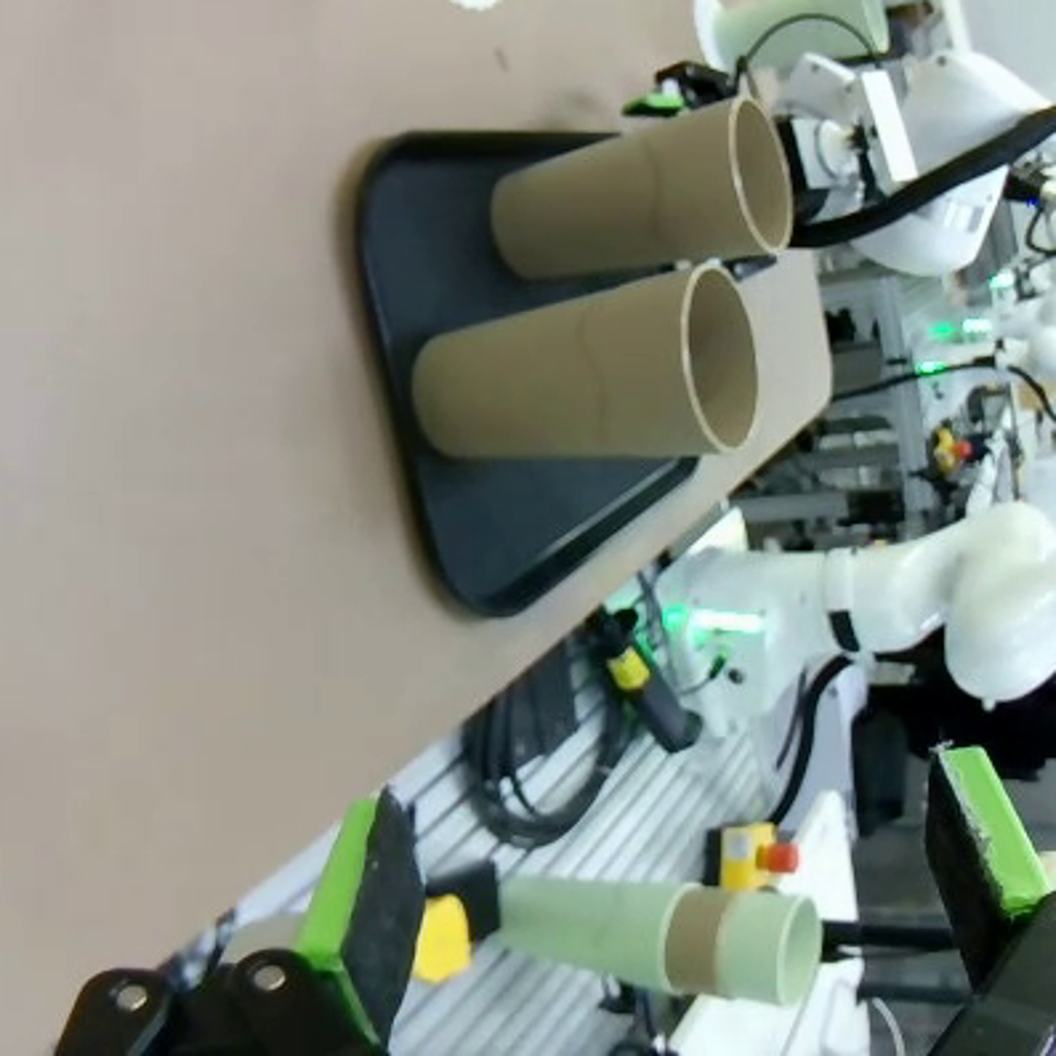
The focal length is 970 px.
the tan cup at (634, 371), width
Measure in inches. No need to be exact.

3

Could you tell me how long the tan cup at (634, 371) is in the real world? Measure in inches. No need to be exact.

7

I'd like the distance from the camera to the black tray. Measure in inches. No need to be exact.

21

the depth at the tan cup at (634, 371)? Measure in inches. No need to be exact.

16

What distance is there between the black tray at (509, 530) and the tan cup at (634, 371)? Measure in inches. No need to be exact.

7

